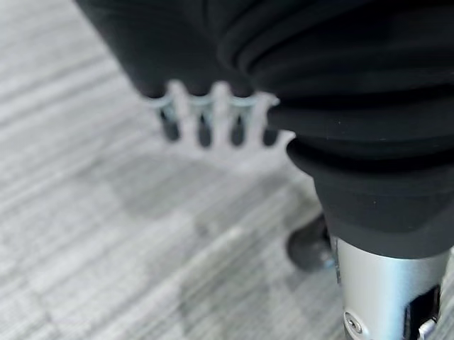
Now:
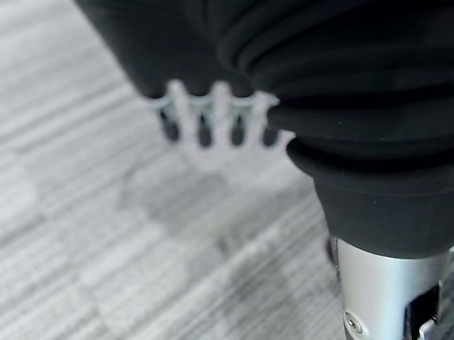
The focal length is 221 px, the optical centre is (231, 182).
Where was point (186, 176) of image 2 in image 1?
[148, 174]
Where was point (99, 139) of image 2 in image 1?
[49, 131]
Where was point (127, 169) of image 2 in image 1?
[81, 165]
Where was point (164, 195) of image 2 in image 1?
[124, 194]
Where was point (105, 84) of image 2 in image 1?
[57, 68]
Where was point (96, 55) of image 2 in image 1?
[47, 34]
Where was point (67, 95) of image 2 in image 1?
[12, 79]
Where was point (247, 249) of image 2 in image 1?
[209, 249]
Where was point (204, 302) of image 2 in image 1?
[164, 303]
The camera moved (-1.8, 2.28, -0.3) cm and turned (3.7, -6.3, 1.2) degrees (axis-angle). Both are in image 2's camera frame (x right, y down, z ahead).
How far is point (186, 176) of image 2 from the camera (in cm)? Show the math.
Match in image 1: (148, 174)
Lens distortion: small
With the camera's turn undone = (148, 174) rotated by (-3.7, 6.3, -1.2) degrees = (175, 190)
Shift in y = 190 − 176 = 14 px
Pixels from centre = 190 − 182 = 8 px
Depth = (focal length × move down − pixels from centre × move ahead) / shift = (221 × 2.28 − 8 × (-0.3)) / 14 = (503.88 − (-2.4)) / 14 = 506.28 / 14 = 36.2 cm
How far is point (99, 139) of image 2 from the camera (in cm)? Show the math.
Match in image 1: (49, 131)
Lens distortion: small
With the camera's turn undone = (49, 131) rotated by (-3.7, 6.3, -1.2) degrees = (88, 152)
Shift in y = 152 − 139 = 13 px
Pixels from centre = 152 − 182 = -30 px
Depth = (focal length × move down − pixels from centre × move ahead) / shift = (221 × 2.28 − (-30) × (-0.3)) / 13 = (503.88 − 9) / 13 = 494.88 / 13 = 38.1 cm
